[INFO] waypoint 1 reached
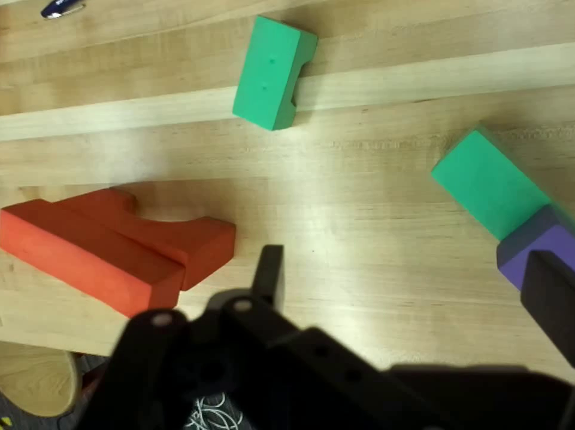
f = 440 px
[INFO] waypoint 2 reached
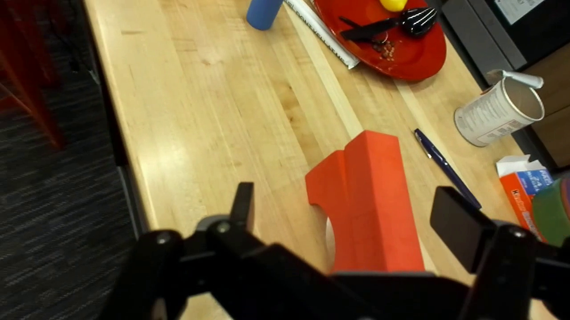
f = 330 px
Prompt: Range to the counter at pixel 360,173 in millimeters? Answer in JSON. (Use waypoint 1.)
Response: {"result_mm": 354}

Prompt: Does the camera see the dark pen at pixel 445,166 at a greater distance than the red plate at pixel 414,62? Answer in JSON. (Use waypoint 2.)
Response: {"result": false}

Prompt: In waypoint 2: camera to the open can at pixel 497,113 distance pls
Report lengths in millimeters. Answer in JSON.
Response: {"result_mm": 474}

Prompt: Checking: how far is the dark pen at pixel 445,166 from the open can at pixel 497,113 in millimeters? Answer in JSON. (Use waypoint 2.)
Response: {"result_mm": 111}

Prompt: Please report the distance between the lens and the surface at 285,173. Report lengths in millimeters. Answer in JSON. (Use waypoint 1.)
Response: {"result_mm": 382}

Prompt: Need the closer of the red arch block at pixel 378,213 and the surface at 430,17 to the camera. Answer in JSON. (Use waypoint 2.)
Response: {"result": "red arch block at pixel 378,213"}

